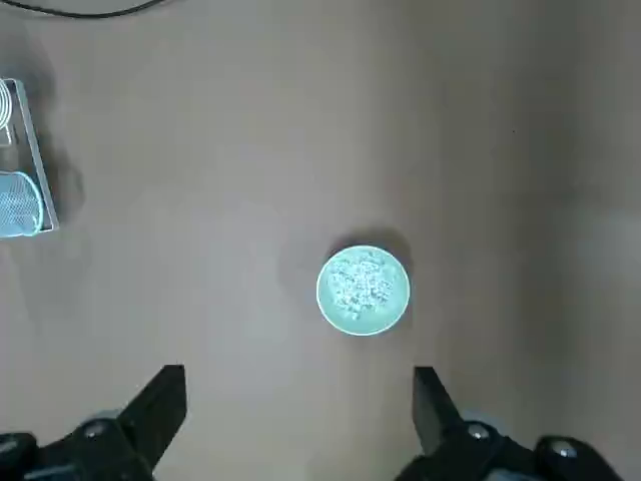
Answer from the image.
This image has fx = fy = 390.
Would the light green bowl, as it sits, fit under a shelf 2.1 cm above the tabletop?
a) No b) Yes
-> a
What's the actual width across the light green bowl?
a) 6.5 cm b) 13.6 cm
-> b
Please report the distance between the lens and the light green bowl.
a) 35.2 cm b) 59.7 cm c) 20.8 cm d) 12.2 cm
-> b
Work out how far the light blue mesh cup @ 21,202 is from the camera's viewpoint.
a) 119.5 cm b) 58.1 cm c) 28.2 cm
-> b
